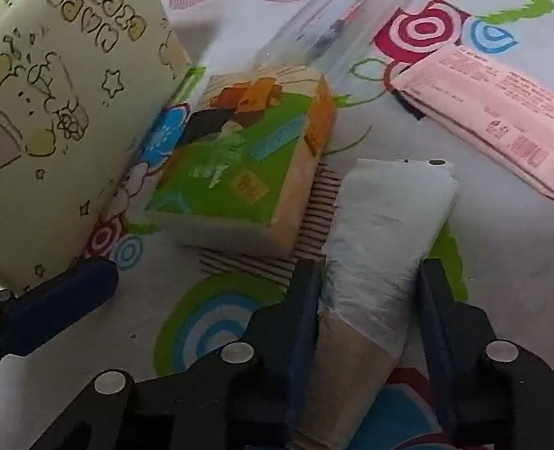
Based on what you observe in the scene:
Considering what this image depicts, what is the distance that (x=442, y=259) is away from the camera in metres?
0.126

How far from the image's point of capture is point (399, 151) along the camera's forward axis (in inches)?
6.01

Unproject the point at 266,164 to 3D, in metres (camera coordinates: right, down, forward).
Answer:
(-0.004, -0.020, 0.137)

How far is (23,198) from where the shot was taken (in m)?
0.142

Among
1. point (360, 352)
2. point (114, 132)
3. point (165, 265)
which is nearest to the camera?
point (360, 352)

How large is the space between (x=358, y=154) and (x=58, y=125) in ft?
0.402

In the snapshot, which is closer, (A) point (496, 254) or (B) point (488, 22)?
(A) point (496, 254)

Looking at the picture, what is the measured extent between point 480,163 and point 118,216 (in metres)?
0.155

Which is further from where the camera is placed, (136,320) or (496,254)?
(136,320)

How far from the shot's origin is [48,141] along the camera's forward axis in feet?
0.489

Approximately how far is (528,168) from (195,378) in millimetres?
120

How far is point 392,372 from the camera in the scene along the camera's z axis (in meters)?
0.114

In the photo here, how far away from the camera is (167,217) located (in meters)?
0.145

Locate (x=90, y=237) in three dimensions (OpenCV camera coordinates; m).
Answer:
(-0.088, 0.008, 0.185)

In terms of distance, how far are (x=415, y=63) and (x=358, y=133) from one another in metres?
0.042

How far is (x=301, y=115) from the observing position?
14.4 cm

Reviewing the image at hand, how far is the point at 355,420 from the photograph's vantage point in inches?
4.12
